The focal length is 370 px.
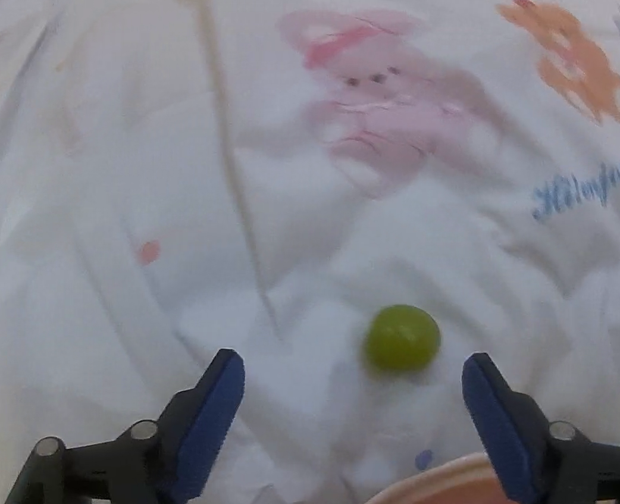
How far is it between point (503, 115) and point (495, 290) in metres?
0.108

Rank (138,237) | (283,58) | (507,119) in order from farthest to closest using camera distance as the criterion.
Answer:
(283,58) → (507,119) → (138,237)

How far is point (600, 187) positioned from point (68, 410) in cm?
32.1

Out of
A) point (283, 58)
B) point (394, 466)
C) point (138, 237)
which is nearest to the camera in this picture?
point (394, 466)

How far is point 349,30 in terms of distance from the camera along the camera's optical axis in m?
0.215

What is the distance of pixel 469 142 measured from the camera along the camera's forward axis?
0.188m

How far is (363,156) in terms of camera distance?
190 millimetres

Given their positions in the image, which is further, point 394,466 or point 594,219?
point 594,219

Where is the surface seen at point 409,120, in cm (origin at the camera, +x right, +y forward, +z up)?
(5.5, 19.5, 7.6)

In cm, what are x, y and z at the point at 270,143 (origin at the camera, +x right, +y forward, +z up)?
(-2.1, 18.3, 5.6)

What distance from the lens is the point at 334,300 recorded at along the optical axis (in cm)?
16.8

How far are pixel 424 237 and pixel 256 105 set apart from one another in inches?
4.47

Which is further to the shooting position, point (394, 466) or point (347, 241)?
point (347, 241)

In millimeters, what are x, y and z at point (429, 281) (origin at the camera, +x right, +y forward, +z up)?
(58, 170, -14)

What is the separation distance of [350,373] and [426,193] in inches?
3.89

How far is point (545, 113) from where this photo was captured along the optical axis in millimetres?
188

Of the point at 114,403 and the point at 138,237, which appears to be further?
the point at 138,237

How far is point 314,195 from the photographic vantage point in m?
0.180

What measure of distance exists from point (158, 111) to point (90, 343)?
0.128m

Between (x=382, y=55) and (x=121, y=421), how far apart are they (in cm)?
25.1

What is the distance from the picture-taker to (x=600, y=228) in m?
0.168

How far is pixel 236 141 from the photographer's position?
0.179 metres

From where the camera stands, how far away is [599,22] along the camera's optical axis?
216 mm
